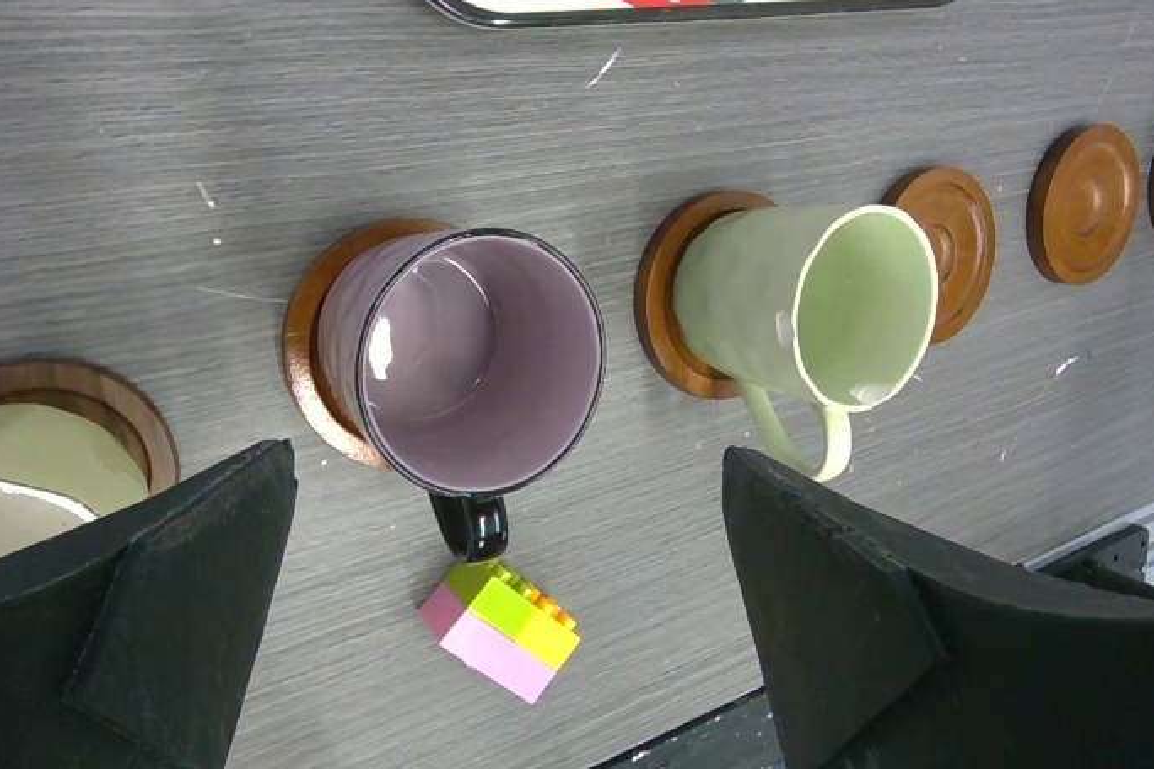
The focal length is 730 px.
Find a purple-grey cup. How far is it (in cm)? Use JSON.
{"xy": [461, 322], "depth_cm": 33.1}
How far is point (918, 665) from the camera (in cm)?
7.6
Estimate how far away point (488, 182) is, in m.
0.327
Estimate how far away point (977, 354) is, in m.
0.497
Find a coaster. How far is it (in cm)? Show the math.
Location: (1087, 179)
Opposite edges: (1076, 284), (1090, 126)
Span in the image = sqrt((1090 - 1076)^2 + (284 - 126)^2) = 159 px
Real span ≈ 10.8 cm
Depth = focal length * real span / span in the image = 730 * 10.8 / 159 = 49.6 cm
